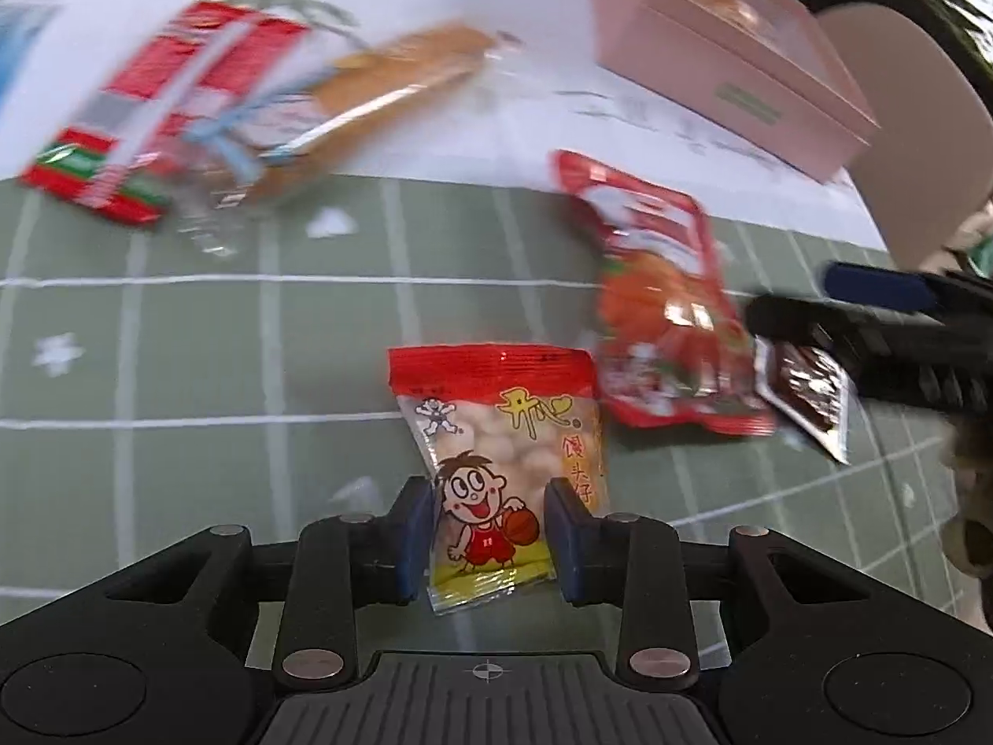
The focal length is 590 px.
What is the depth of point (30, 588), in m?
0.117
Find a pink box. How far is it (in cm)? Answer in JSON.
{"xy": [788, 96], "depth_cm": 31.5}
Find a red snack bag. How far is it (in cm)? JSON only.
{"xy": [503, 419], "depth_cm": 16.7}
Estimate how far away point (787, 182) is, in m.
0.349
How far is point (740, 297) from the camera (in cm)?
27.0
